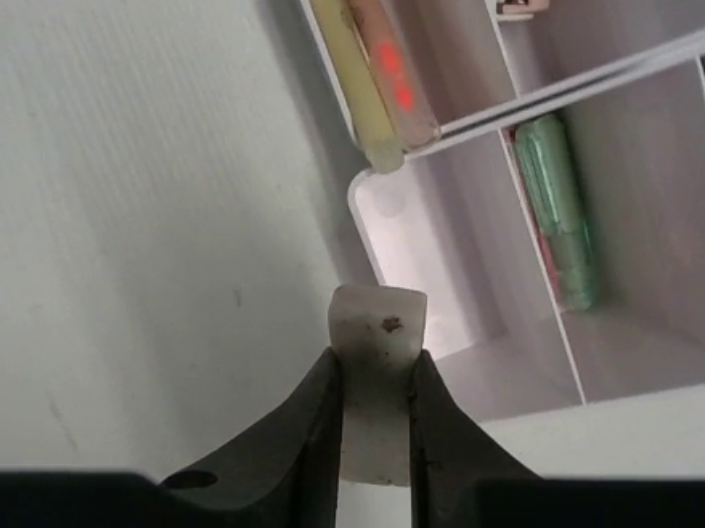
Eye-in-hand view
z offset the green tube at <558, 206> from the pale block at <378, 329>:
12.1 cm
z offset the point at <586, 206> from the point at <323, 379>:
14.3 cm
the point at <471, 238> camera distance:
27.2 cm
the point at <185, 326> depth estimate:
27.9 cm
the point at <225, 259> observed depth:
27.5 cm
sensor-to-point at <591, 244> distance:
26.8 cm
